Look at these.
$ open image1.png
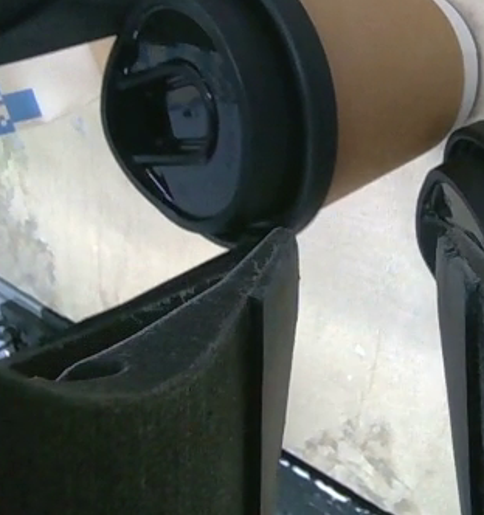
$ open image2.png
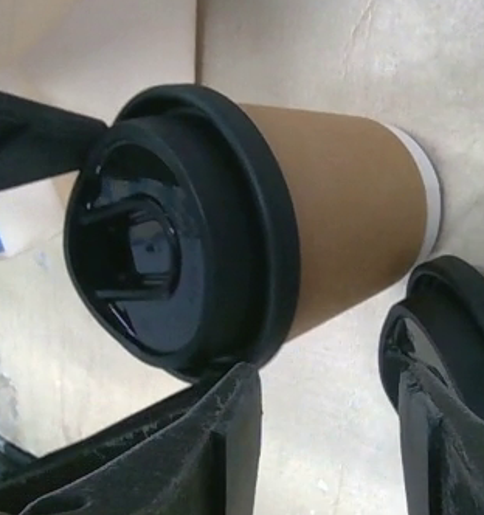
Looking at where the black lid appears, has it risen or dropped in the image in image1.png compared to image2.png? risen
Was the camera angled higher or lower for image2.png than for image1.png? higher
